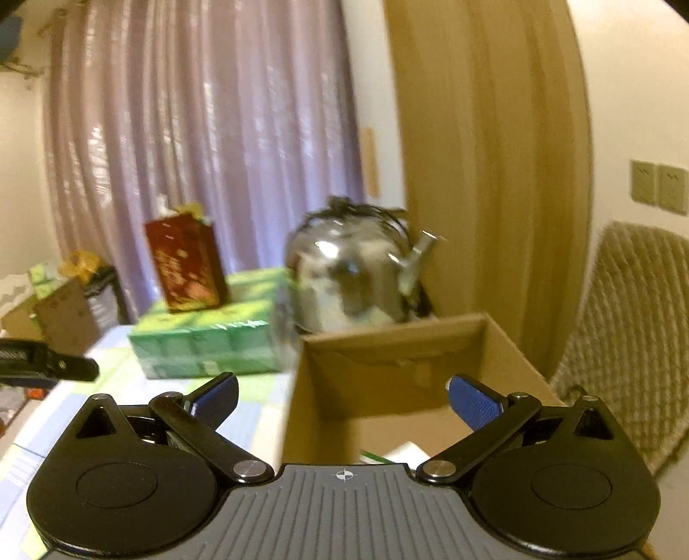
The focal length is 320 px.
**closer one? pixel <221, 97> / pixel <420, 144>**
pixel <420, 144>

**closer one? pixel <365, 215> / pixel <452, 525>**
pixel <452, 525>

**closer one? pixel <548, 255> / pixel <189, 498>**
pixel <189, 498>

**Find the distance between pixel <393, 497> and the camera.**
around 1.8 inches

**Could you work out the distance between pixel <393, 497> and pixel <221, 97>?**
around 62.3 inches

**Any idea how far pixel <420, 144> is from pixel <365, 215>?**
around 7.6 inches

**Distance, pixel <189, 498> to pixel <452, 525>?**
around 1.7 inches

